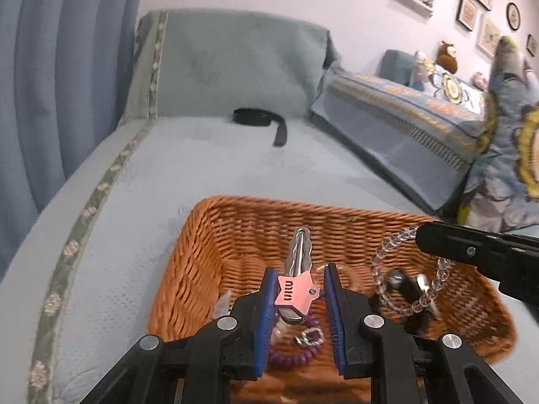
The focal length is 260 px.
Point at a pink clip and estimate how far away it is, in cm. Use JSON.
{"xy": [298, 292], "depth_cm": 11.5}
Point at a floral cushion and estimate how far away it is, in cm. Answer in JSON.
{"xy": [516, 183], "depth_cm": 32.9}
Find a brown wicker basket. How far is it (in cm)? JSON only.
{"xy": [228, 240], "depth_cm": 26.0}
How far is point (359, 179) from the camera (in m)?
0.553
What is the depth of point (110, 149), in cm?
50.3
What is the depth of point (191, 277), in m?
0.178
